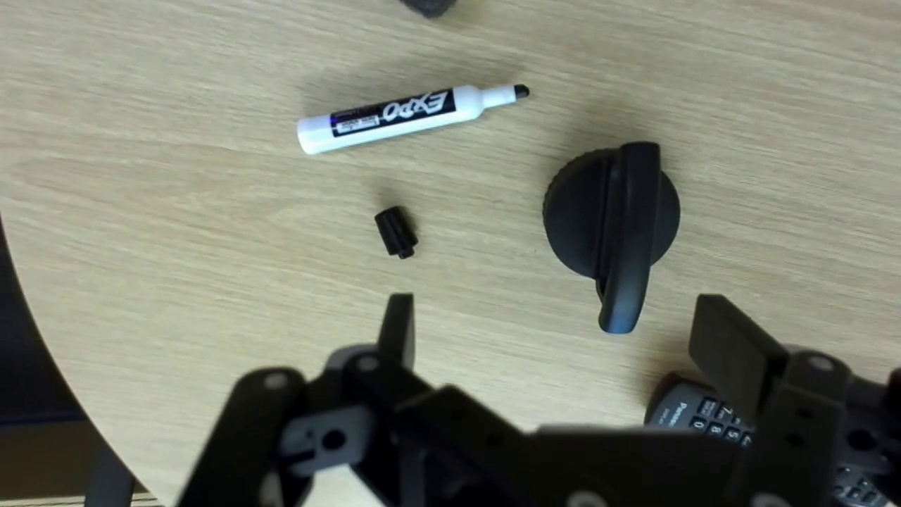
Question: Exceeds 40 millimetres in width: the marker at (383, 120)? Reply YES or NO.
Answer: NO

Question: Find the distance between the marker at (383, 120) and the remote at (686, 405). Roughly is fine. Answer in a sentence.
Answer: The marker at (383, 120) and the remote at (686, 405) sit about 231 millimetres from each other.

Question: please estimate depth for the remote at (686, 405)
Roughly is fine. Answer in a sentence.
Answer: The camera sees the remote at (686, 405) at a depth of 297 millimetres.

